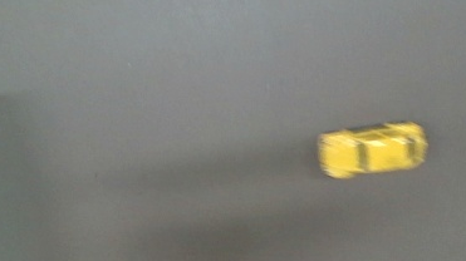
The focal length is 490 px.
What width must the gripper clear to close on the yellow beetle car? Use cm.
4.8 cm.
What is the length of the yellow beetle car at its widest or tallest, whichever is longer? Use cm.
10.8 cm.
From this vantage point, how far off is the yellow beetle car? Use cm.
47.7 cm.
